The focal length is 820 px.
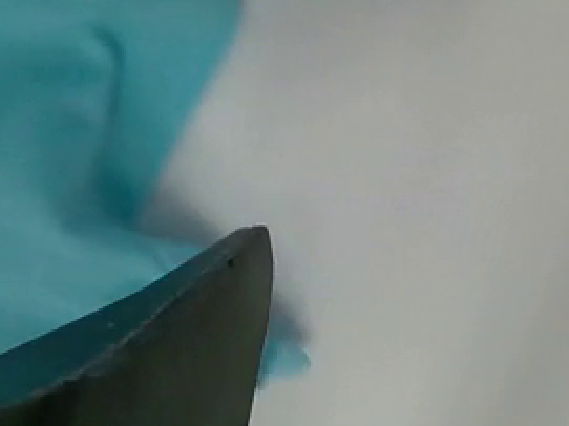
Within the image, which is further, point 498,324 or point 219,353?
point 498,324

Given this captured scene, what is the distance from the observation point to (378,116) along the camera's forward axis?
233 millimetres

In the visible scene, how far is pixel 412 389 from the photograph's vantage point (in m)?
0.278

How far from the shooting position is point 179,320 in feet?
0.335

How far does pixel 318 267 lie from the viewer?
0.256 metres

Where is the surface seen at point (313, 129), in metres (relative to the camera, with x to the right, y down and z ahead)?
(0.009, -0.024, 0.235)

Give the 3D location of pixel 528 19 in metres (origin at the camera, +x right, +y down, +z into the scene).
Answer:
(0.068, -0.054, 0.220)

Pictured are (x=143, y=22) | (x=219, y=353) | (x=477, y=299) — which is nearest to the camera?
(x=219, y=353)

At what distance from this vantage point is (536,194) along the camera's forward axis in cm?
24.5

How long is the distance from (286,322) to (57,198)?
0.077m

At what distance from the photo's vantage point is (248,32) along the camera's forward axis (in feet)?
0.729

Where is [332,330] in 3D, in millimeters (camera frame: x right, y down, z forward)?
(16, 37, 267)

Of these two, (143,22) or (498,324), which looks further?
(498,324)

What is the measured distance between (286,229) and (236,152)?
0.095ft

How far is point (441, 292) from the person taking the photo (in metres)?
0.261

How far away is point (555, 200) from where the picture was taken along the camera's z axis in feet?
0.807

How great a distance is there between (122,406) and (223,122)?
0.504 ft

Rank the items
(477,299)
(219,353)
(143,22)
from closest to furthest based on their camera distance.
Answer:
(219,353), (143,22), (477,299)

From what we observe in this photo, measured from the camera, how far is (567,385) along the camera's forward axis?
0.280 m

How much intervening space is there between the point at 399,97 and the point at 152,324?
148 millimetres

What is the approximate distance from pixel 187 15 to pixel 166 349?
0.136 meters
